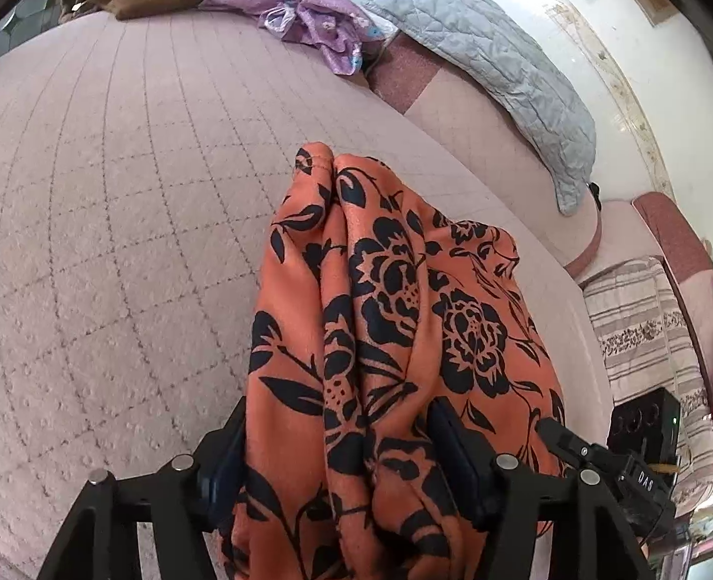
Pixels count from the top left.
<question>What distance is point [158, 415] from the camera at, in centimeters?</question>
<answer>8.7 cm</answer>
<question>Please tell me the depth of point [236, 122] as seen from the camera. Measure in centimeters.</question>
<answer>19.3 cm</answer>
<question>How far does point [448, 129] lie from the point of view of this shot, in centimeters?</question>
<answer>49.0 cm</answer>
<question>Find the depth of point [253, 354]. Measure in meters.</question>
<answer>0.102 m</answer>
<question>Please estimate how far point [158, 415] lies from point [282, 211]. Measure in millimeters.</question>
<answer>106 mm</answer>
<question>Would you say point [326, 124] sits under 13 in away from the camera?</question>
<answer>yes</answer>
